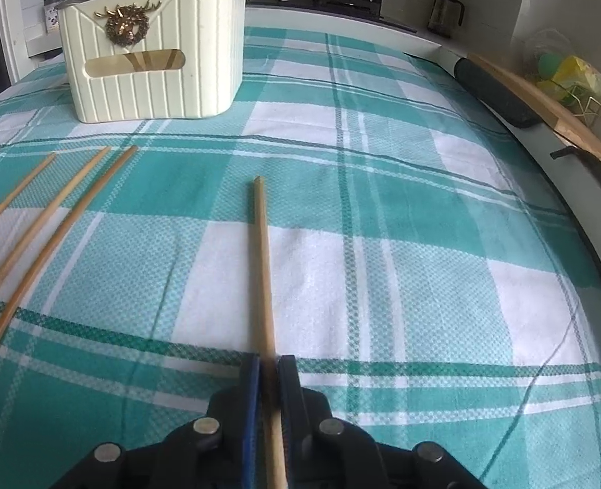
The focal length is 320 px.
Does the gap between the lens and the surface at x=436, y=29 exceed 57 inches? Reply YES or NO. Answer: NO.
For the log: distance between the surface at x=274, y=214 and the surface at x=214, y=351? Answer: 9.0 centimeters.
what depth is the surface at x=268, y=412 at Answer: 11.0 centimeters.
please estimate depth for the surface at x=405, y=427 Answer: 11.3 centimeters.
